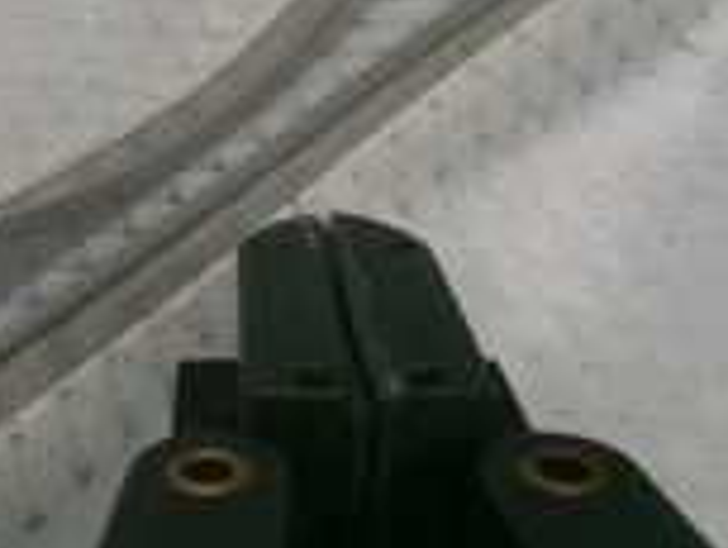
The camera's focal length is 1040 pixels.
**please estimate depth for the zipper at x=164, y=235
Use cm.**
10.7

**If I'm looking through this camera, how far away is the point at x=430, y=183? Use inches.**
5.1

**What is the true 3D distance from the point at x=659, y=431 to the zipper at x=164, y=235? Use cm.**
6.9

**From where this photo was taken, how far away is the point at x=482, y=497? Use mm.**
71

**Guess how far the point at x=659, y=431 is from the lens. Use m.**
0.136

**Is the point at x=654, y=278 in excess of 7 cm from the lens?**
Yep

